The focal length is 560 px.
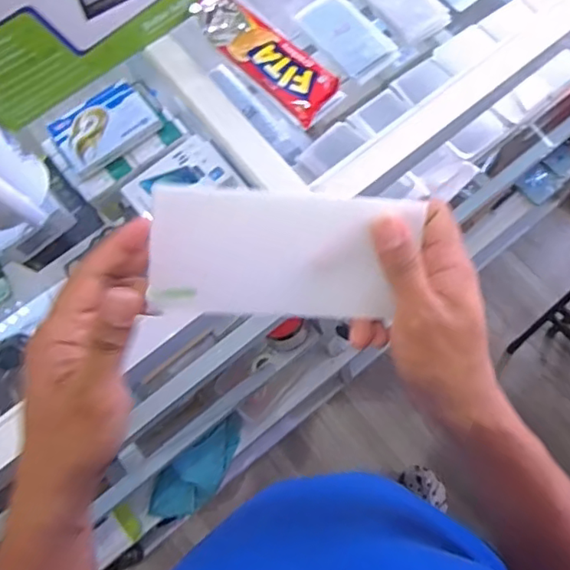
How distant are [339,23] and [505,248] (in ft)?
2.918

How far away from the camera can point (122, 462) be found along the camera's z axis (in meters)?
0.929

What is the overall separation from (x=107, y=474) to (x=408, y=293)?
2.440 ft

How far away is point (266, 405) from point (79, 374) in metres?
0.827

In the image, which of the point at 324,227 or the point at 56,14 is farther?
the point at 56,14

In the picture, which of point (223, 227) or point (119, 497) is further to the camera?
point (119, 497)

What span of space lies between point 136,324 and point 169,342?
35 millimetres

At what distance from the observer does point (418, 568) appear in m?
0.281

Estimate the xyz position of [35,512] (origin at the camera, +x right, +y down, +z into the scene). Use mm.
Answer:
(-136, 124, 340)

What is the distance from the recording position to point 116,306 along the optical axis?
0.309m

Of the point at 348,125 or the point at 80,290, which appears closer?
the point at 80,290

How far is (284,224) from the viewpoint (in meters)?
0.337

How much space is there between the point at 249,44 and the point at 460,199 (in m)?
0.592

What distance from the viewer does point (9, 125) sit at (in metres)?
0.536

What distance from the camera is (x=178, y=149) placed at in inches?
28.87

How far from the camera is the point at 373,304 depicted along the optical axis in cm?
35.3

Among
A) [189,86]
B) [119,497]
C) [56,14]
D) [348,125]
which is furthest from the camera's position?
[119,497]

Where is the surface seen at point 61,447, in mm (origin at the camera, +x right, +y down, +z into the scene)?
(-119, 87, 327)

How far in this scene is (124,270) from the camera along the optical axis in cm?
35.2

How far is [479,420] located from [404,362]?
60mm

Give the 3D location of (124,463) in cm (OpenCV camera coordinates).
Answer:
(-24.4, 27.2, 92.8)

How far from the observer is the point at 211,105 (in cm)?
55.0

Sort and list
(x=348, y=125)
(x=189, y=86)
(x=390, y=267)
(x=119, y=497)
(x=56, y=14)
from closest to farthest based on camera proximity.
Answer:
(x=390, y=267) < (x=56, y=14) < (x=189, y=86) < (x=348, y=125) < (x=119, y=497)
